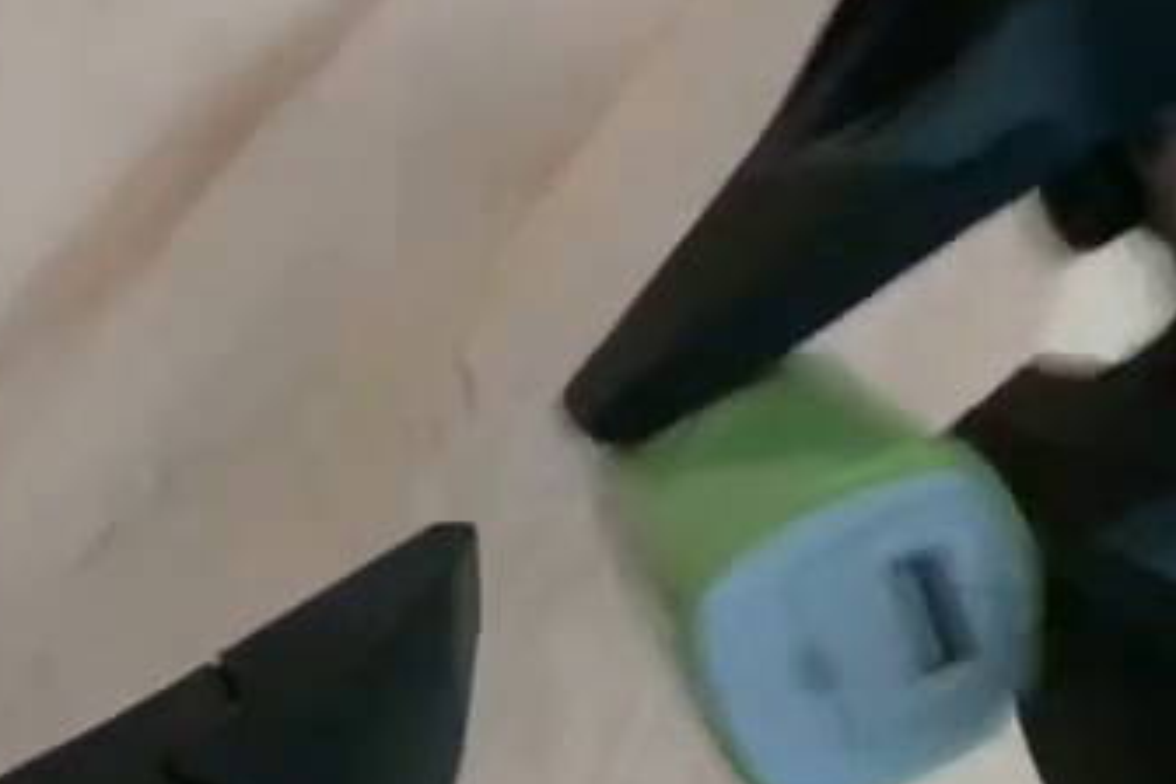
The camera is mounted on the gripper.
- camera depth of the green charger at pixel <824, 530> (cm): 8.2
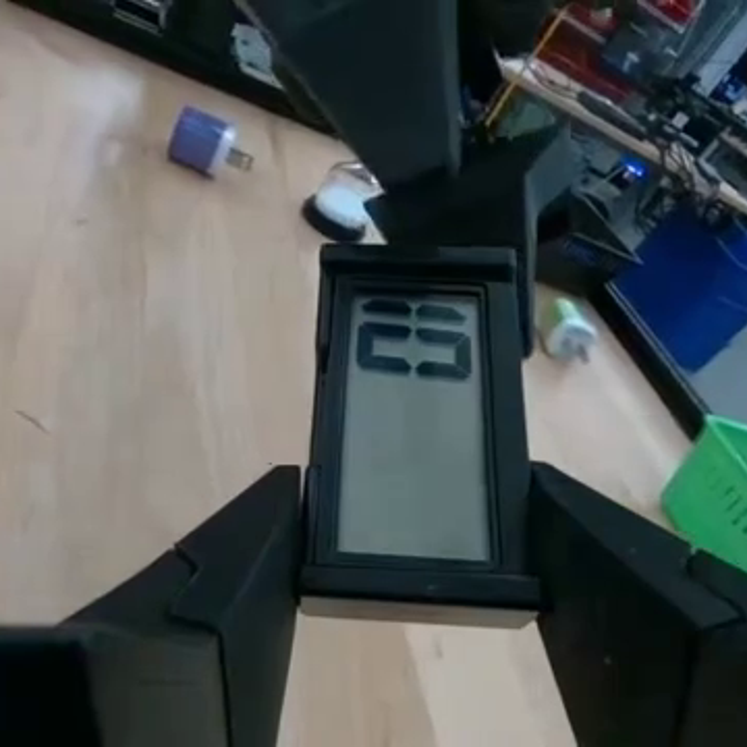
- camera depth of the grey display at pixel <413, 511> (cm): 9.6
